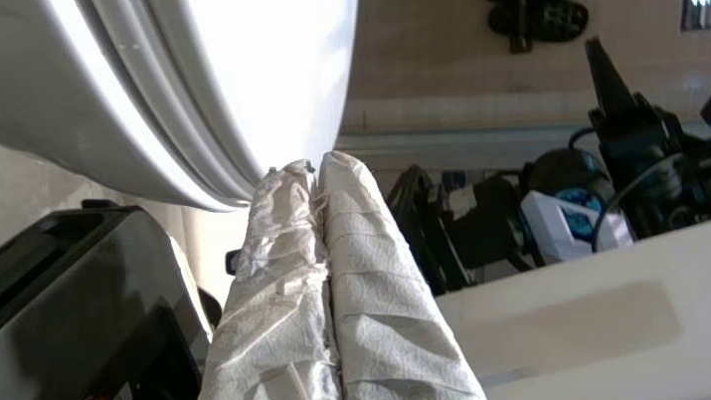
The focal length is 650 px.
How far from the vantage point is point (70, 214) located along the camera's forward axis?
524mm

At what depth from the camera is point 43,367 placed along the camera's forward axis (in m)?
0.41

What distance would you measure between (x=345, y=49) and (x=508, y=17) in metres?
1.36

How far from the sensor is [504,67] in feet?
5.54

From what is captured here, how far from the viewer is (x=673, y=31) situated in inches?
62.84

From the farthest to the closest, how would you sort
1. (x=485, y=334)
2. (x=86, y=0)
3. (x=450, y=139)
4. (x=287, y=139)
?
(x=450, y=139) > (x=485, y=334) > (x=287, y=139) > (x=86, y=0)

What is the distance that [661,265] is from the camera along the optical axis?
0.38m

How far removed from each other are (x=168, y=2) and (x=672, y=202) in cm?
55.8

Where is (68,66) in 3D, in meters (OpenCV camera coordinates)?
(-0.090, -0.042, 0.193)

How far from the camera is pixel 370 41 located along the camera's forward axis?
1.75 meters

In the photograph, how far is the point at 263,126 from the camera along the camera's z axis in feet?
0.83

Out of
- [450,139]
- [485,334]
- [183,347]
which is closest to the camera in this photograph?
[485,334]

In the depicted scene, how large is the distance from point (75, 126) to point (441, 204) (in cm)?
51.2

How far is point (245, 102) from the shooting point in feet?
0.77

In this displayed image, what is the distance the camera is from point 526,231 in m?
0.66

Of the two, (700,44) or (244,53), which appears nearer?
(244,53)

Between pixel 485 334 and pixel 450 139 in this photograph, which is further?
pixel 450 139

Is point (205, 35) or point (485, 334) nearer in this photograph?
point (205, 35)

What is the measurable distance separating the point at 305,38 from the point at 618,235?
435 mm

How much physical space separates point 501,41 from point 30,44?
5.228 ft

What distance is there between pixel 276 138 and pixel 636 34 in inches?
60.58

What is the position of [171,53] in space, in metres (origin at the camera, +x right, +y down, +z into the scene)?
(-0.059, -0.047, 0.200)

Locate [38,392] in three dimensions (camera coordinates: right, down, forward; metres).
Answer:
(-0.215, 0.131, 0.406)
